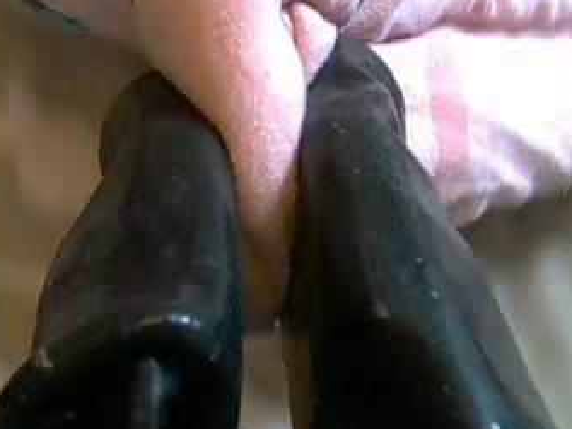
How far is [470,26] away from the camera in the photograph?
13.6 centimetres

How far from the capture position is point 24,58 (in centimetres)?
14.8

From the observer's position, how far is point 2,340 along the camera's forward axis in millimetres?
152

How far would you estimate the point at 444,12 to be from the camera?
0.414ft

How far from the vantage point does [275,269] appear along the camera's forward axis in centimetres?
6.7

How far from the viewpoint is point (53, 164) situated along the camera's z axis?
14.8cm

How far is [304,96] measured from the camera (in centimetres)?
7.2

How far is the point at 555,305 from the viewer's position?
6.67 inches

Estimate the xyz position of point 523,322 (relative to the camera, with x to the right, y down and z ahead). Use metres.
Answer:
(0.054, 0.025, 0.166)

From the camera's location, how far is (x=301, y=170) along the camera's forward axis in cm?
6.7

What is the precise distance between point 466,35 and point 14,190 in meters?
0.102

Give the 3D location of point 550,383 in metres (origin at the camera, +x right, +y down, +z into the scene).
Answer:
(0.060, 0.038, 0.166)

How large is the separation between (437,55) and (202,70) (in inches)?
2.75

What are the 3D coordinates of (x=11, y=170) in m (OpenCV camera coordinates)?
(-0.062, -0.010, 0.147)
